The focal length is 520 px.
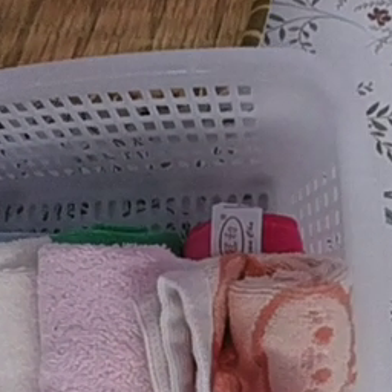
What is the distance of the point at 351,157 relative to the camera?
213 mm

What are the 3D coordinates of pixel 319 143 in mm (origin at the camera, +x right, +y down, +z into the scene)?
(57, -25, 239)

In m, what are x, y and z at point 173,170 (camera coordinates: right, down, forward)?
(-0.013, -0.015, 0.315)

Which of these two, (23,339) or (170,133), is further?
(170,133)

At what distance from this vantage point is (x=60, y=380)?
7.78 inches

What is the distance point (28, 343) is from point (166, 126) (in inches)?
5.09

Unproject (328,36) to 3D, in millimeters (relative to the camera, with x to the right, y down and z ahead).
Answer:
(87, -109, 335)

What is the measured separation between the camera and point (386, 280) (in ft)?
0.656

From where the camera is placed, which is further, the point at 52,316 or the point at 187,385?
the point at 52,316

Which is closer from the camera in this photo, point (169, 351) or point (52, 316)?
point (169, 351)

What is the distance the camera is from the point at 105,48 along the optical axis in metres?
0.343

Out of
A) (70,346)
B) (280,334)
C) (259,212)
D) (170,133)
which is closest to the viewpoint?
(280,334)

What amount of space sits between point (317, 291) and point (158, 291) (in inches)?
2.19

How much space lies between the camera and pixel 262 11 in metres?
0.307

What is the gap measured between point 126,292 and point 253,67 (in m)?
0.111

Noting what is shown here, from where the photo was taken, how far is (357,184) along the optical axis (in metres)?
0.210

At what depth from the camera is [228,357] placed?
0.186 m

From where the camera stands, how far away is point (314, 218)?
0.254 meters

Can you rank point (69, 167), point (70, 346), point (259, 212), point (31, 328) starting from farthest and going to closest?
point (69, 167)
point (259, 212)
point (31, 328)
point (70, 346)

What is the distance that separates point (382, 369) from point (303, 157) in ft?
0.380

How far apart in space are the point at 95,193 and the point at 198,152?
0.259ft

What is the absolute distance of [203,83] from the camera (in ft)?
0.784

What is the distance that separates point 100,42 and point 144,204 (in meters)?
0.116
